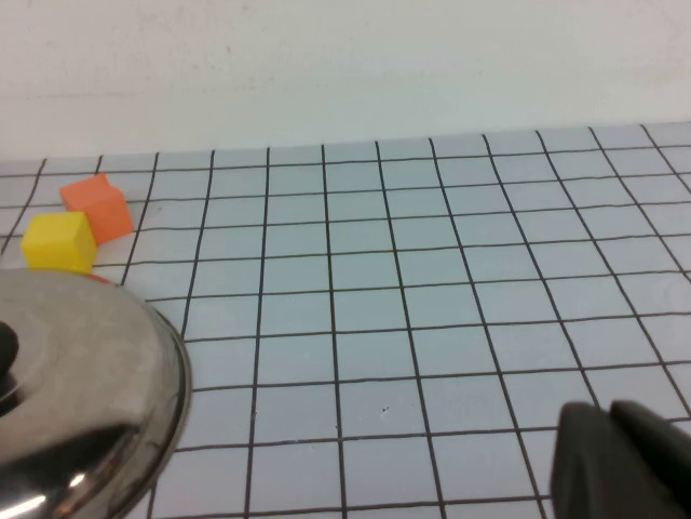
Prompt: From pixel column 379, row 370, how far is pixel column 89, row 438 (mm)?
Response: 175 mm.

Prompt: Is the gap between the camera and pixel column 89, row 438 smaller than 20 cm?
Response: No.

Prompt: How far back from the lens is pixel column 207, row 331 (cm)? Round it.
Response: 44 cm.

